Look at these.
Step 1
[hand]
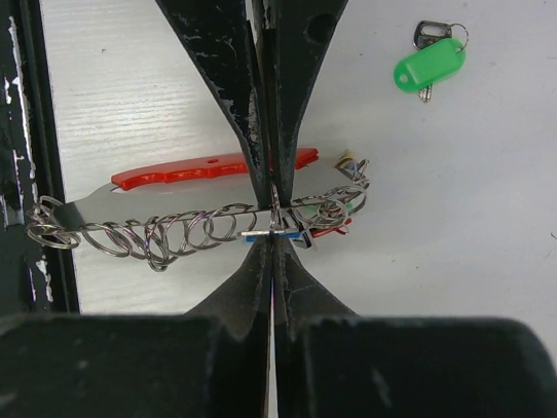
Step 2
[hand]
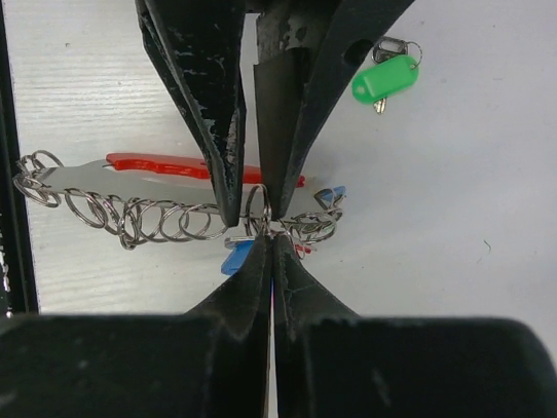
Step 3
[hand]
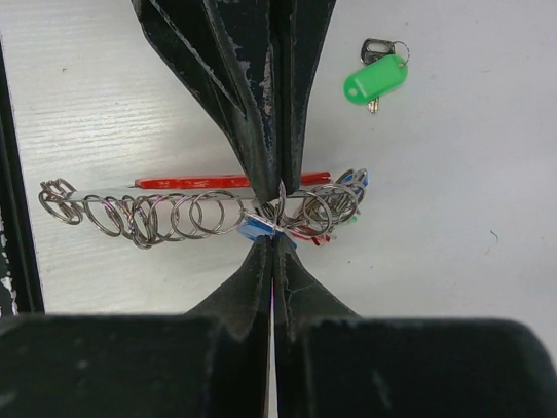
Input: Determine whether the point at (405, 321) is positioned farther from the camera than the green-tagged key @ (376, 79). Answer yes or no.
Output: No
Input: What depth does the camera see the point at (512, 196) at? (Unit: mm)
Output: 294 millimeters
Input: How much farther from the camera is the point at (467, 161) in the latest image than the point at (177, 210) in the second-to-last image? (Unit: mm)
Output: 49 millimeters
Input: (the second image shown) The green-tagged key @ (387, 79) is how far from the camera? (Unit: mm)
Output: 264 millimeters
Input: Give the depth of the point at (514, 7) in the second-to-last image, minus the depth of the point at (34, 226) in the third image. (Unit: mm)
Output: 49 millimeters
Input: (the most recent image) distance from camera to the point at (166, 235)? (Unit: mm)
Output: 233 millimeters
